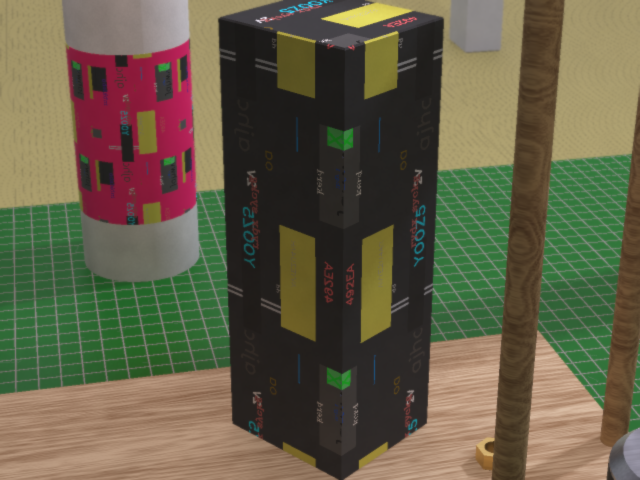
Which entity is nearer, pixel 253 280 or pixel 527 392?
pixel 527 392

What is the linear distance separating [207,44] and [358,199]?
3142 mm

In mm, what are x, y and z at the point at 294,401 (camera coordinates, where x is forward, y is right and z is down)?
(608, -12, 78)

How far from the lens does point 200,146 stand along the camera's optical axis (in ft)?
9.405

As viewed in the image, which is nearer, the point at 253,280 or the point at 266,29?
the point at 266,29

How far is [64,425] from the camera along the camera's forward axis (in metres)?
0.649

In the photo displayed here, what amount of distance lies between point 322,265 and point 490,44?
3.073 meters

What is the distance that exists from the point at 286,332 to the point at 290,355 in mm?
12

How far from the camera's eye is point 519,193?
0.454 m

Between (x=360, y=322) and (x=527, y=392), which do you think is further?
(x=360, y=322)

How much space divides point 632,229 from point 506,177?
38.6cm

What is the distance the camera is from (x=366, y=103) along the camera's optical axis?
21.03 inches

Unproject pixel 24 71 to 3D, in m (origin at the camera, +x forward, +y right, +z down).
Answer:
(3.388, -0.800, -0.456)

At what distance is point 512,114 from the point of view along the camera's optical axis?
120.77 inches

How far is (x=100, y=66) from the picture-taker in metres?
0.744

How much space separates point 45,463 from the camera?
2.028 feet

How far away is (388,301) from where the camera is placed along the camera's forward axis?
1.936 feet
